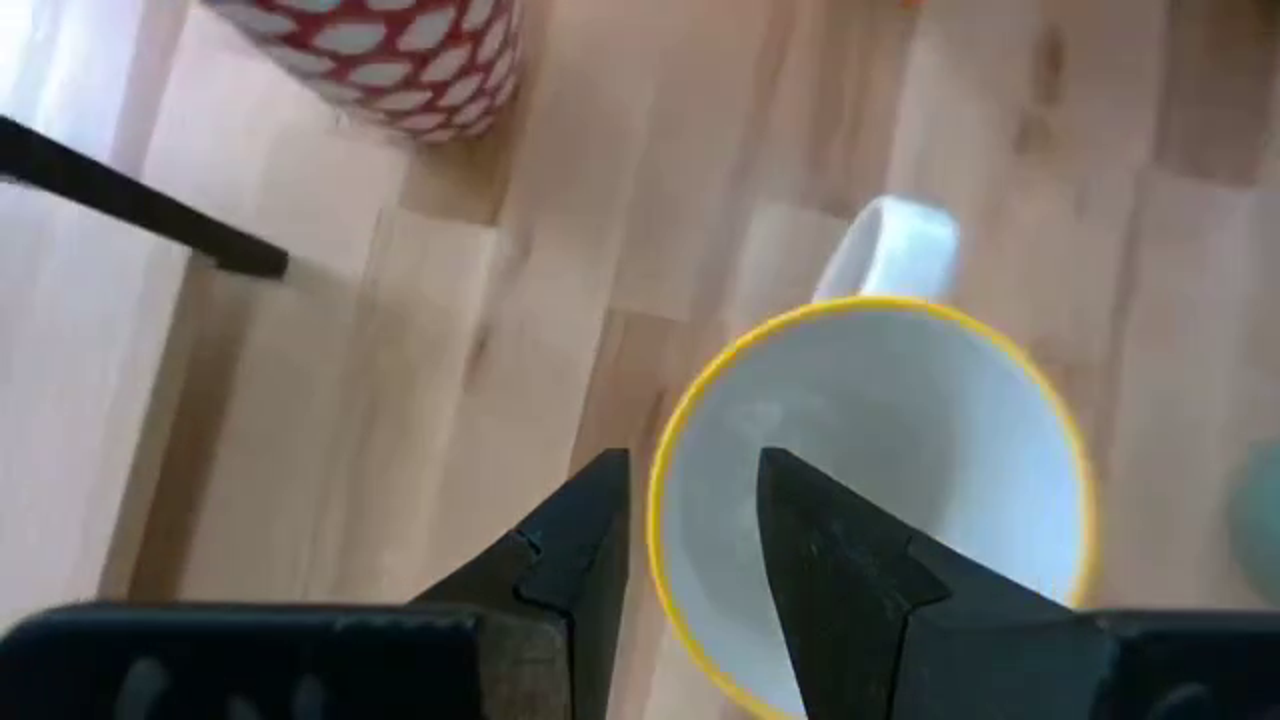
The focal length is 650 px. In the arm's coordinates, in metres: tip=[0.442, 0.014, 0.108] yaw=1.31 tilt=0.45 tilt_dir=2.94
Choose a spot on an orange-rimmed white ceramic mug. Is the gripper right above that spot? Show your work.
Orange-rimmed white ceramic mug: pixel (873, 383)
Where the gripper would land: (685, 454)
Offset right in the image ≈ 0.038 m
Offset up in the image ≈ 0.018 m
Image right, in the arm's axes = (cos(yaw), sin(yaw)) = (cos(1.31), sin(1.31)) = (0.258, 0.966)
Image up, in the arm's axes = (-sin(yaw), cos(yaw)) = (-0.966, 0.258)
Move = offset right × image right + offset up × image up = 0.038 × (0.258, 0.966) + 0.018 × (-0.966, 0.258) = (-0.008, 0.041) m
Goal = tip + move = (0.442, 0.014) + (-0.008, 0.041) = (0.434, 0.055) m
Distance to move = √((-0.008)² + 0.041²) = 0.042 m
Lined up (within 0.02 m)? 0.042 ≥ 0.02, so no
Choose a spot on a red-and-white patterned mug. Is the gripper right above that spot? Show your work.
Red-and-white patterned mug: pixel (411, 61)
Where the gripper would land: (685, 454)
Offset right in the image ≈ -0.070 m
Offset up in the image ≈ 0.100 m
Image right, in the arm's axes = (cos(yaw), sin(yaw)) = (cos(1.31), sin(1.31)) = (0.258, 0.966)
Image up, in the arm's axes = (-sin(yaw), cos(yaw)) = (-0.966, 0.258)
Move = offset right × image right + offset up × image up = -0.070 × (0.258, 0.966) + 0.100 × (-0.966, 0.258) = (-0.115, -0.042) m
Goal = tip + move = (0.442, 0.014) + (-0.115, -0.042) = (0.327, -0.028) m
Distance to move = √((-0.115)² + (-0.042)²) = 0.122 m
Lined up (within 0.02 m)? 0.122 ≥ 0.02, so no
